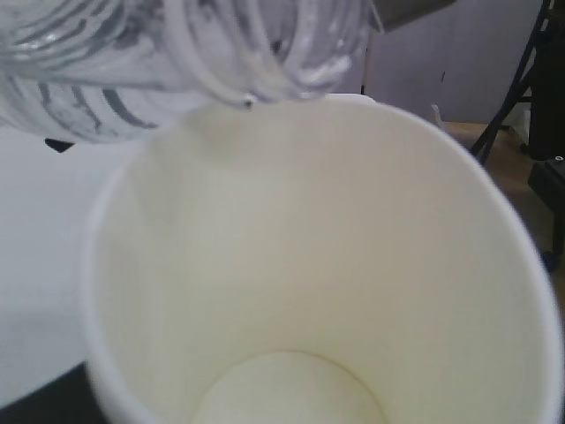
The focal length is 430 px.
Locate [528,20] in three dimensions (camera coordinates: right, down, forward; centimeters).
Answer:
(88.5, -63.7, 157.8)

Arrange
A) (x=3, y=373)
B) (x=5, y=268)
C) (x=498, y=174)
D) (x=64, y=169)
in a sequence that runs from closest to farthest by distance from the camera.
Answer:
(x=3, y=373) < (x=5, y=268) < (x=64, y=169) < (x=498, y=174)

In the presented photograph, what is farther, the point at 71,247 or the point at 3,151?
the point at 3,151

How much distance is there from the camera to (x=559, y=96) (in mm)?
1186

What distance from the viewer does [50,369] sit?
0.857 feet

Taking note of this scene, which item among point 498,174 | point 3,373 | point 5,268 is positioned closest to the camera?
point 3,373

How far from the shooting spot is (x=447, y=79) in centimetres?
168.1

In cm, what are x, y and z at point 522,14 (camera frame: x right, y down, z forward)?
(85.4, -65.3, 156.3)

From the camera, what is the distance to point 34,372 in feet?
0.85

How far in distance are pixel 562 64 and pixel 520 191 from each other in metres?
0.57

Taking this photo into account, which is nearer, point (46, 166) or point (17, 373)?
point (17, 373)

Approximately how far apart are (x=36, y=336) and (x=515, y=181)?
5.630 feet

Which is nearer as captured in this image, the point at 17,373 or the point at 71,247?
the point at 17,373

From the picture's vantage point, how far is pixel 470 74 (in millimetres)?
1682

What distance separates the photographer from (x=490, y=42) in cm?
161.5

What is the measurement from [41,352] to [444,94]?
5.650ft

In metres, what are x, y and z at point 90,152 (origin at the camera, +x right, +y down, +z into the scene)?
(-0.206, -0.048, 0.469)

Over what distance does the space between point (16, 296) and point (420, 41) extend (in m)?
1.56

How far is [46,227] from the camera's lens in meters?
0.37

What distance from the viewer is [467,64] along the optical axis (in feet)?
5.44

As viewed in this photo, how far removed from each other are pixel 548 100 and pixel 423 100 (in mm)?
541

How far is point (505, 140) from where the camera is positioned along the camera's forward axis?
1.91m

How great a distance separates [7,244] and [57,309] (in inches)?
3.67
